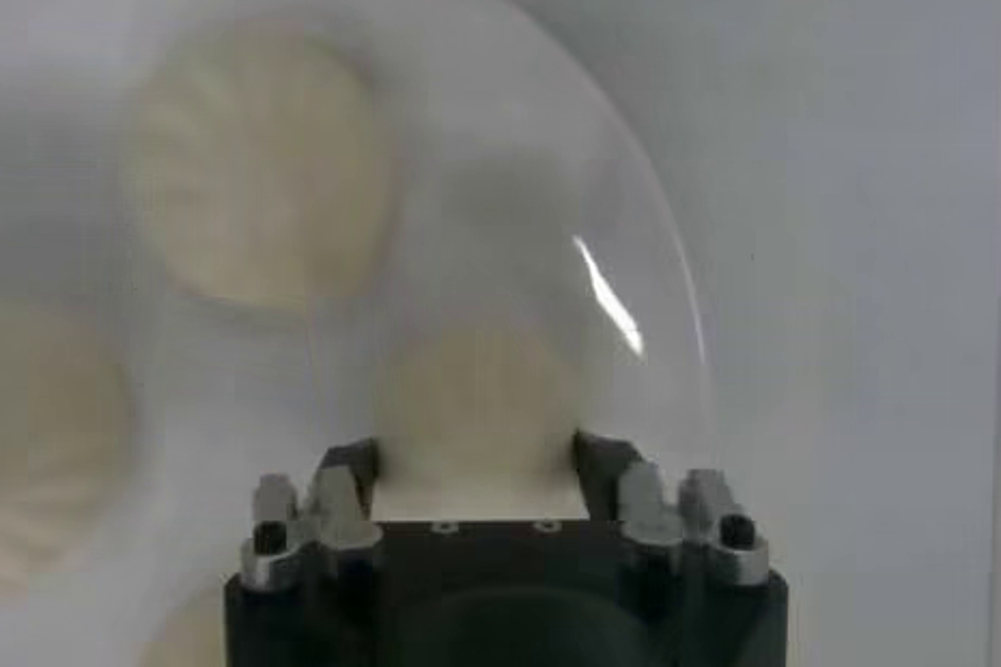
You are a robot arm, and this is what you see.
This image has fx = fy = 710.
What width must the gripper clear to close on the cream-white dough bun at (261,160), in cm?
About 8 centimeters
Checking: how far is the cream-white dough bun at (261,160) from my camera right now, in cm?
About 22 centimeters
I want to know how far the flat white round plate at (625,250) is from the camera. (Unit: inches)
About 10 inches
